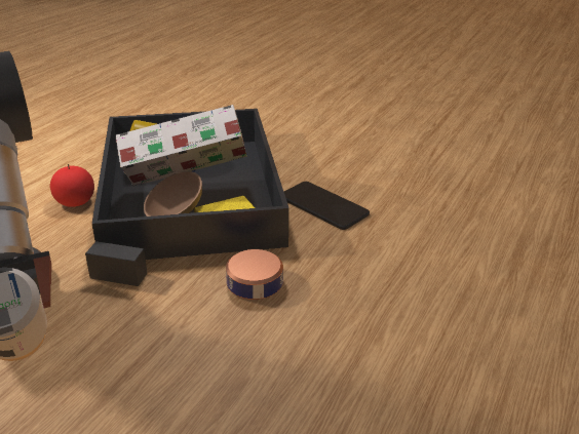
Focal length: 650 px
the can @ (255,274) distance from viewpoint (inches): 36.6
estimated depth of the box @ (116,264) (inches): 37.2
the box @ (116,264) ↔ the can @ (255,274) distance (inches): 8.1
